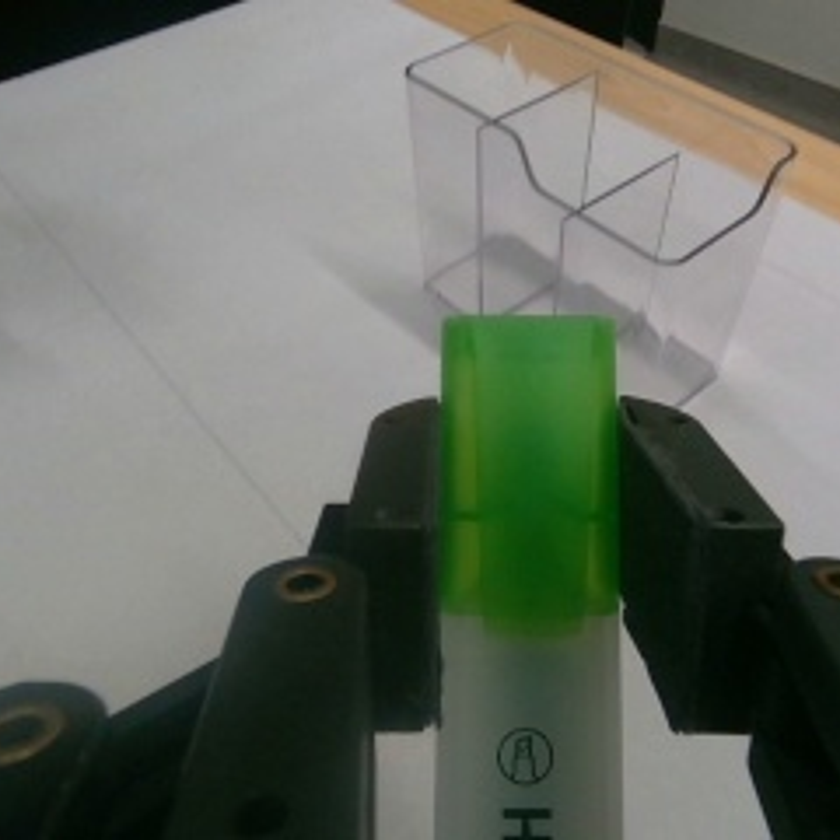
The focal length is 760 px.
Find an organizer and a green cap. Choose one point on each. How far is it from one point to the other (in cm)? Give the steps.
Organizer: pixel (579, 232), depth ≈ 24.1 cm
Green cap: pixel (526, 365), depth ≈ 8.6 cm
Offset across the image ≈ 6.1 cm
Depth offset = 24.1 - 8.6 = 15.5 cm
Total distance = √(offset across the image² + depth offset²) = √(6.1² + 15.5²) = 16.7 cm
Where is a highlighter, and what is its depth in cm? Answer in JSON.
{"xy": [530, 628], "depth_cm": 8.0}
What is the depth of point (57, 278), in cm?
36.2
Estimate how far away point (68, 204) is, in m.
0.40
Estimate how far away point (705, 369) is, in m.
0.29
